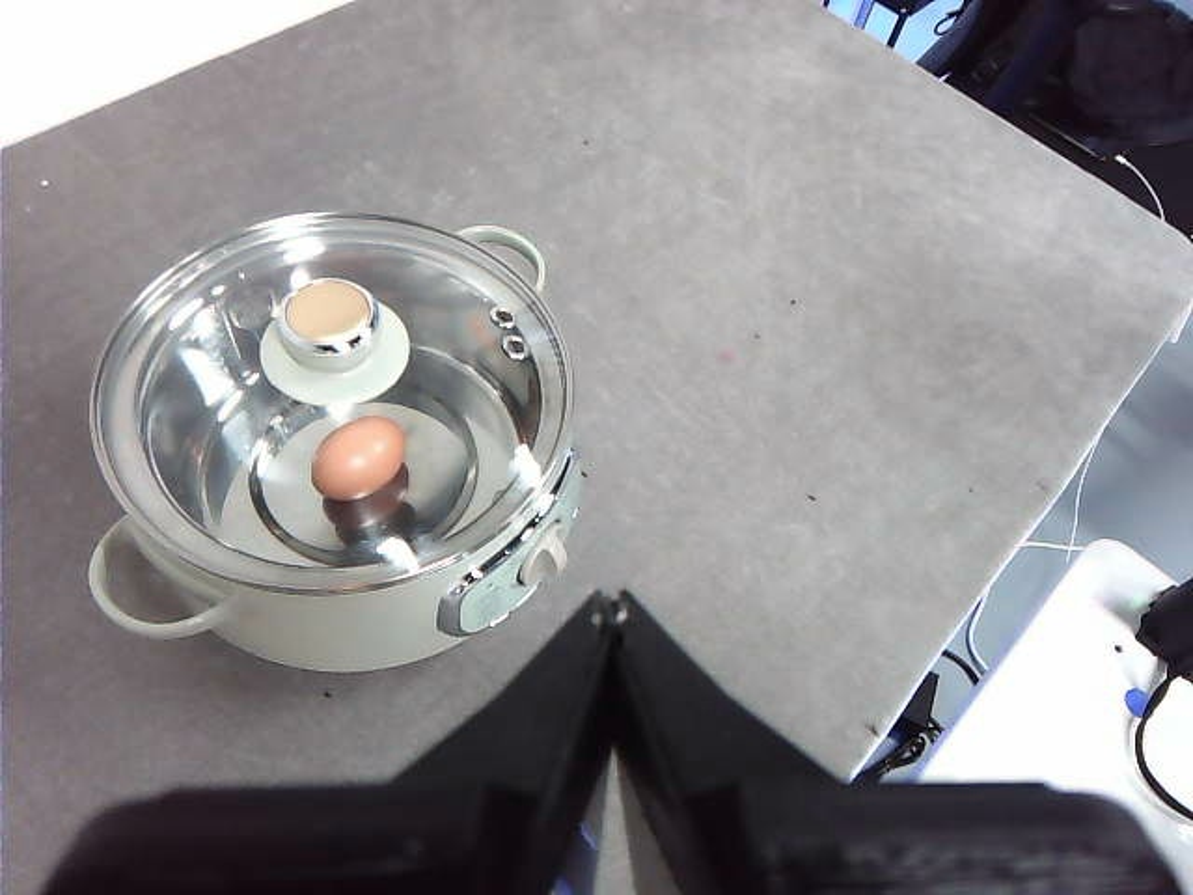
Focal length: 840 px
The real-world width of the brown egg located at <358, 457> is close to 5.8 cm.
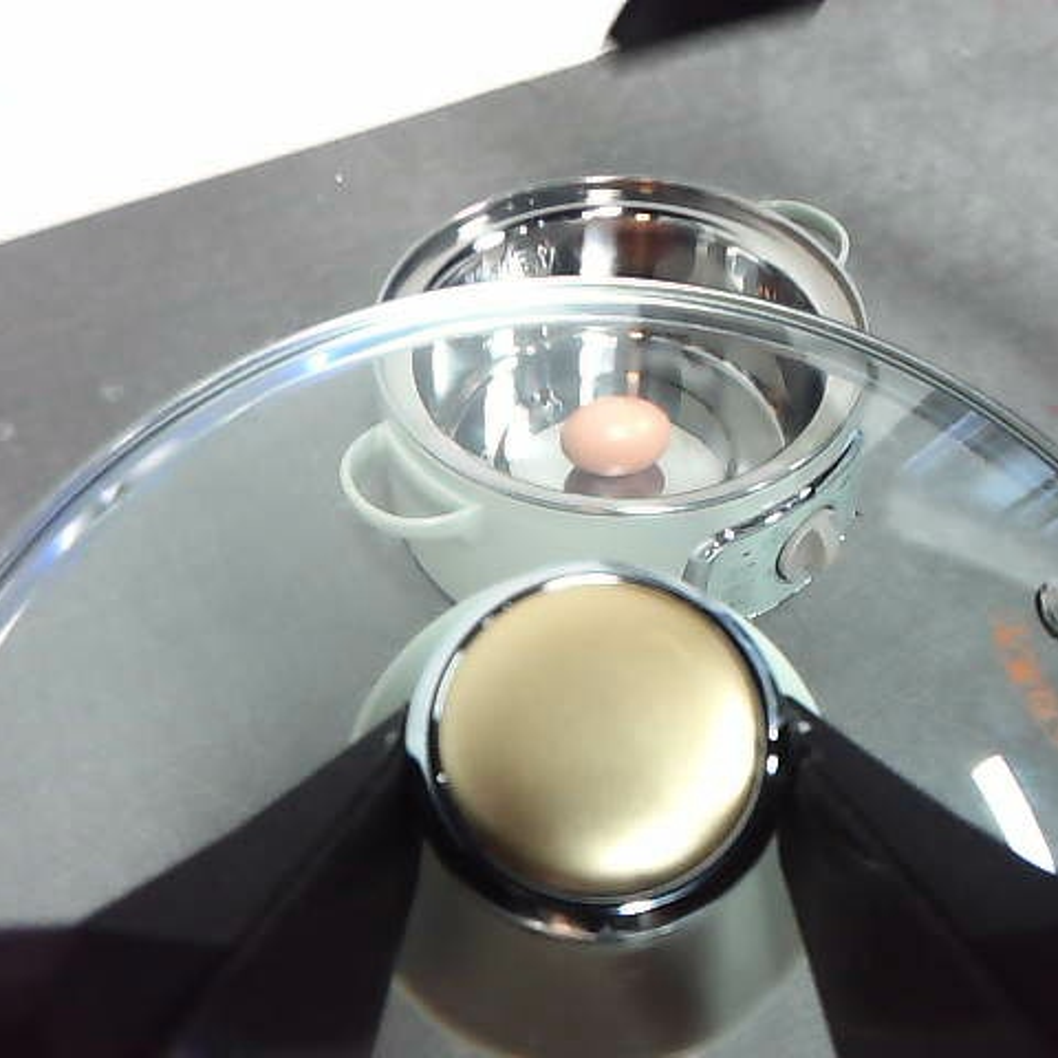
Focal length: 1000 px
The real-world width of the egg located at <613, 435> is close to 5.6 cm.
